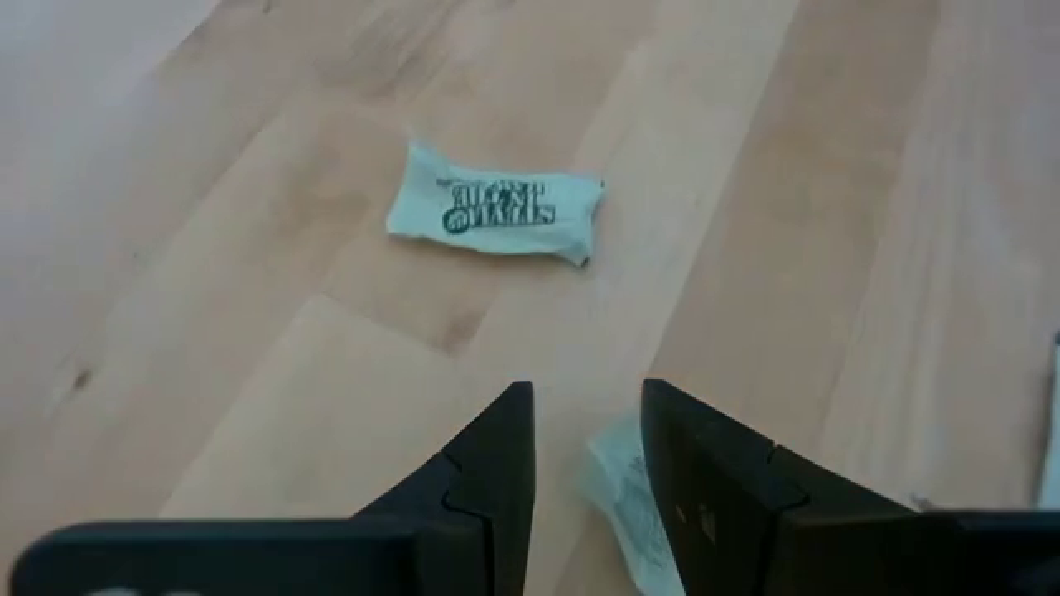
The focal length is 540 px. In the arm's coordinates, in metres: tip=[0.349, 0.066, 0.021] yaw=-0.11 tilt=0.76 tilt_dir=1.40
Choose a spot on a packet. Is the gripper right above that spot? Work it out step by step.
Packet: at (616, 487)
Spot straight below the gripper: (568, 423)
Gap right in the image ≈ 0.012 m
Gap up in the image ≈ -0.016 m
Image right, in the arm's axes = (cos(yaw), sin(yaw)) = (cos(-0.11), sin(-0.11)) = (0.994, -0.110)
Image up, in the arm's axes = (-sin(yaw), cos(yaw)) = (0.110, 0.994)
Move = gap right × image right + gap up × image up = 0.012 × (0.994, -0.110) + (-0.016) × (0.110, 0.994) = (0.010, -0.017) m
Target = tip + move = (0.349, 0.066) + (0.010, -0.017) = (0.359, 0.049) m
Length of the move = √(0.010² + (-0.017)²) = 0.01972 m
Lined up (within 0.02 m)? 0.01972 < 0.02, so yes
